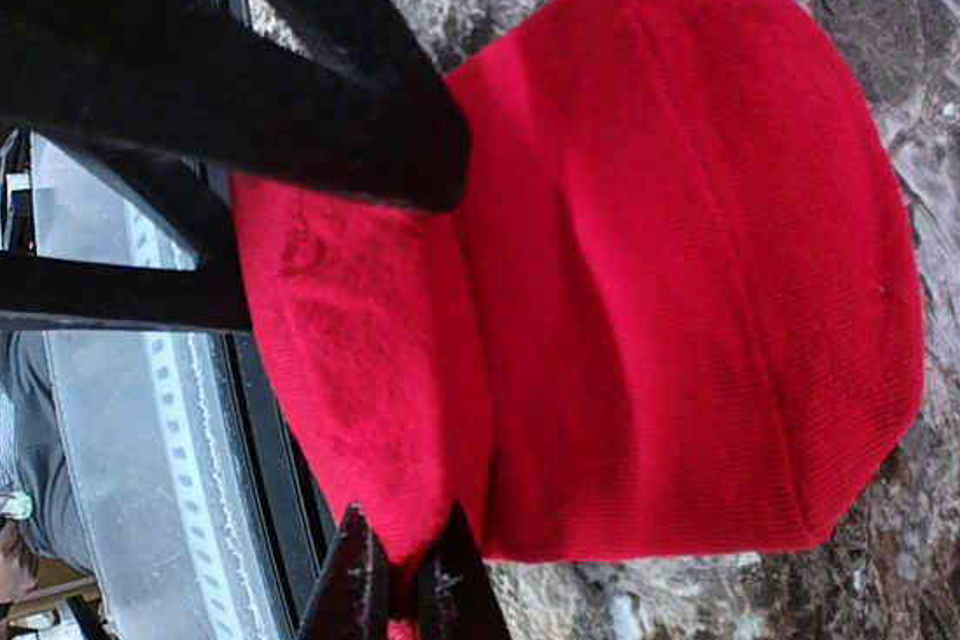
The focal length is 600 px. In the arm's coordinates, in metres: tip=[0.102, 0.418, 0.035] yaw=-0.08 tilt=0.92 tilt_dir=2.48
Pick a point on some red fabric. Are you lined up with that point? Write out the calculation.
Red fabric: pixel (653, 347)
Going straight down, the gripper lands at: (490, 495)
Offset right in the picture ≈ 0.025 m
Offset up in the picture ≈ 0.027 m
Picture right, in the arm's axes = (cos(yaw), sin(yaw)) = (cos(-0.08), sin(-0.08)) = (0.997, -0.080)
Picture up, in the arm's axes = (-sin(yaw), cos(yaw)) = (0.080, 0.997)
Move = offset right · picture right + offset up · picture up = 0.025 · (0.997, -0.080) + 0.027 · (0.080, 0.997) = (0.027, 0.025) m
Target = tip + move = (0.102, 0.418) + (0.027, 0.025) = (0.129, 0.443) m
Length of the move = √(0.027² + 0.025²) = 0.037 m
Lined up (within 0.02 m)? 0.037 ≥ 0.02, so no
